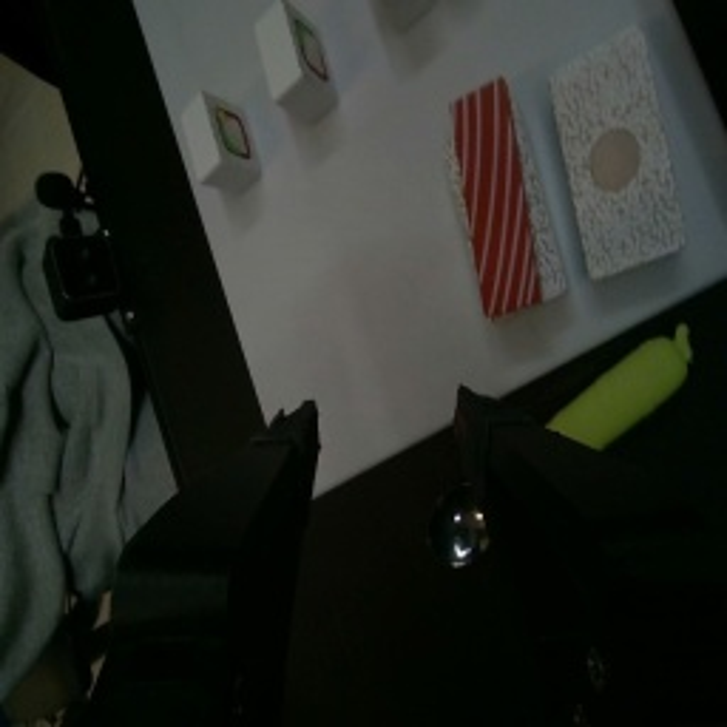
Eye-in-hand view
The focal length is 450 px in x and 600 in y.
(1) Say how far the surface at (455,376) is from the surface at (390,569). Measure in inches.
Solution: About 3.8 in
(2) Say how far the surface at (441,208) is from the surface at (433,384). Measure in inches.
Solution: About 2.9 in
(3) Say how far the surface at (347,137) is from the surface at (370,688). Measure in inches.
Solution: About 10.1 in
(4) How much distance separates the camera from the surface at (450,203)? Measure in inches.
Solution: About 9.4 in
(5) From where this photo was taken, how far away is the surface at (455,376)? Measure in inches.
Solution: About 9.6 in
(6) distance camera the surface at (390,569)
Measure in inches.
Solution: About 10.6 in
